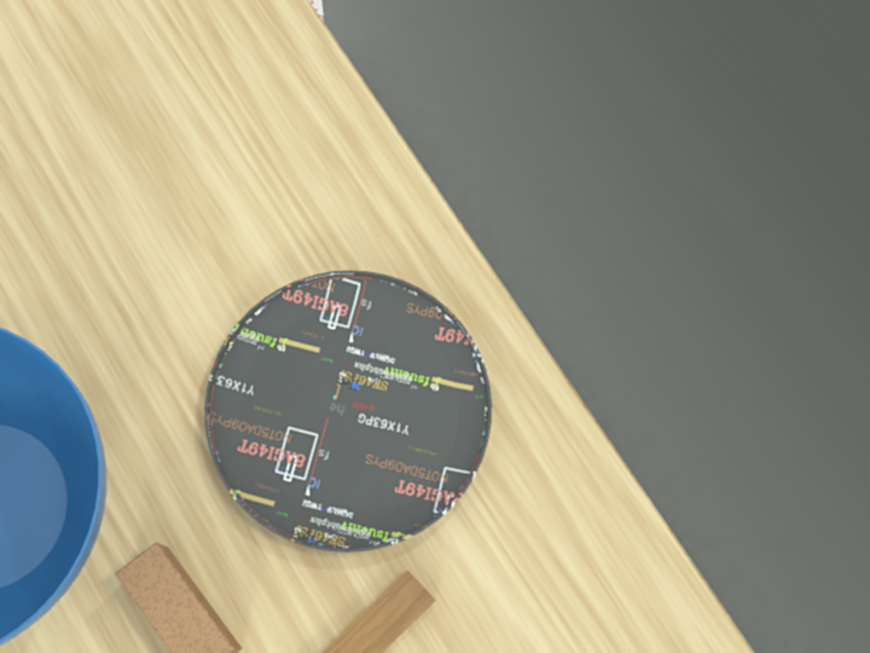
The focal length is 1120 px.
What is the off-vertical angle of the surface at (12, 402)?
about 37 deg
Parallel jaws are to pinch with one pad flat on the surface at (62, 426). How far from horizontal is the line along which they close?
about 36 deg
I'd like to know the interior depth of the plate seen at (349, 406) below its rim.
about 11 mm
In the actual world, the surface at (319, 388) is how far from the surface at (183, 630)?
about 154 mm
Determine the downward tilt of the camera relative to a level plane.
about 74 deg
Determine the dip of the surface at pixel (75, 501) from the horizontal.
about 50 deg
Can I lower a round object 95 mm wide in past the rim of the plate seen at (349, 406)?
yes
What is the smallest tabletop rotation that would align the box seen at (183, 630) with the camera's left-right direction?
about 51 deg
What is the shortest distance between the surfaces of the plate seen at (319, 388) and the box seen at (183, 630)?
about 45 mm
